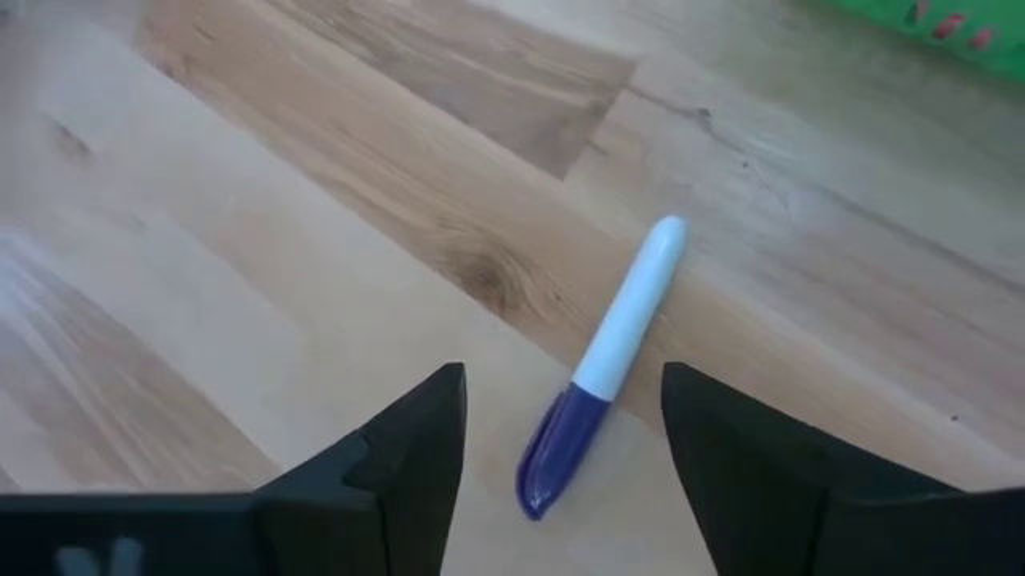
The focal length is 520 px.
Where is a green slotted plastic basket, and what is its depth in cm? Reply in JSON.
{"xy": [977, 26], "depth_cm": 11.2}
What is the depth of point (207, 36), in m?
0.20
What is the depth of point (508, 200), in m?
0.16
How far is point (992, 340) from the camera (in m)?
0.12
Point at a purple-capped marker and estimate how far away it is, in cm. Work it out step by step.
Position in the image: (556, 448)
Edges: (524, 507), (685, 221)
Span in pixels = sqrt((685 - 524)**2 + (507 - 221)**2) = 328 px
Real span ~ 9.0 cm
Distance = focal length * real span / span in pixels = 520 * 9.0 / 328 = 14.3 cm
